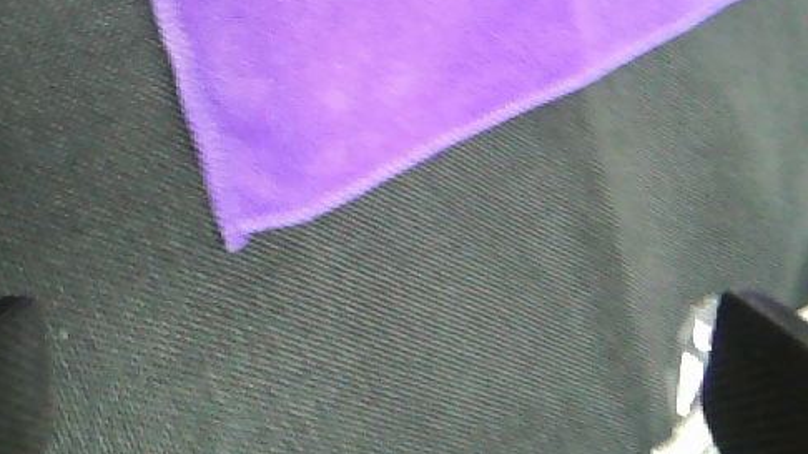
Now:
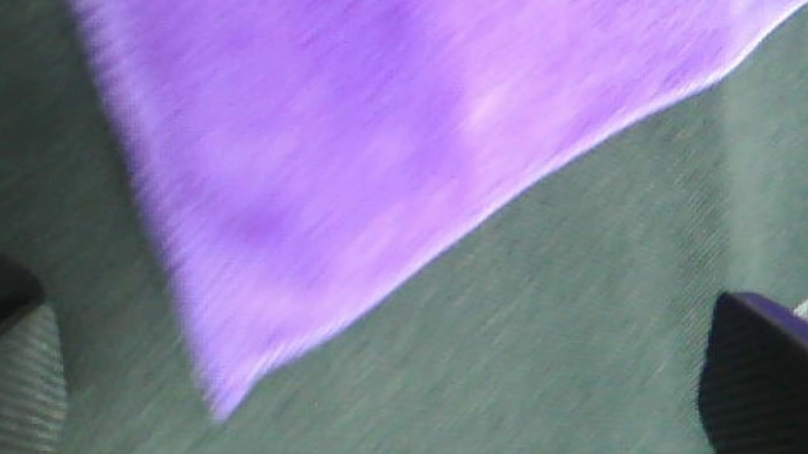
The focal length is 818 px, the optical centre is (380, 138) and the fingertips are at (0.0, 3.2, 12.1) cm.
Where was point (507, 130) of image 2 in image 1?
[421, 104]
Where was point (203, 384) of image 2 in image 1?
[220, 227]
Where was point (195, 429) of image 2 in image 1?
[215, 255]
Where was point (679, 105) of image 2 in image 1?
[556, 104]
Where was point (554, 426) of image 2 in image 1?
[484, 346]
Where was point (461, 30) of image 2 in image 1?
[381, 33]
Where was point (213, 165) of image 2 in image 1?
[224, 91]
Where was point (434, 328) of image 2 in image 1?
[380, 240]
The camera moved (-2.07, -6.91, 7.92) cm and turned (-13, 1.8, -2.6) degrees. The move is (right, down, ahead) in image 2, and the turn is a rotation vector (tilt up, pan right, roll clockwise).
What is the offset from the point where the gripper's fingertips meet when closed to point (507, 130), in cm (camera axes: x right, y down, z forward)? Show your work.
Same point in image 1: (421, 104)
Lens distortion: small
Without the rotation = (421, 104) rotated by (13, -1.8, 2.6) degrees = (402, -85)
Shift in y = -85 - 130 = -215 px
Pixels from centre = -85 - 138 = -223 px
Depth = (focal length · move down - pixels from centre · move ahead) / shift = (818 · (-6.91) - (-223) · 7.92) / (-215) = (-5652.38 - (-1766.16)) / (-215) = -3886.22 / (-215) = 18.1 cm
Right of the camera = (x - centre x) · depth / focal length = (507 - 380) · 18.1 / 818 = 2.8 cm
Down from the camera = (y - centre y) · depth / focal length = (130 - 138) · 18.1 / 818 = -0.2 cm
Offset = (right, down, depth) - fingertips = (2.8, -0.2, 18.1) - (0.0, 3.2, 12.1) = (2.8, -3.4, 6.0) cm
Between the fingers? no
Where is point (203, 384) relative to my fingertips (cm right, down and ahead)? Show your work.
Same point in image 1: (220, 227)
Lens distortion: small
Without the rotation = (220, 227) rotated by (13, -1.8, 2.6) degrees = (193, 33)
Shift in y = 33 - 384 = -351 px
Pixels from centre = 33 - 138 = -105 px
Depth = (focal length · move down - pixels from centre · move ahead) / shift = (818 · (-6.91) - (-105) · 7.92) / (-351) = (-5652.38 - (-831.6)) / (-351) = -4820.78 / (-351) = 13.7 cm
Right of the camera = (x - centre x) · depth / focal length = (203 - 380) · 13.7 / 818 = -3.0 cm
Down from the camera = (y - centre y) · depth / focal length = (384 - 138) · 13.7 / 818 = 4.1 cm
Offset = (right, down, depth) - fingertips = (-3.0, 4.1, 13.7) - (0.0, 3.2, 12.1) = (-3.0, 0.9, 1.6) cm
Between the fingers? maybe
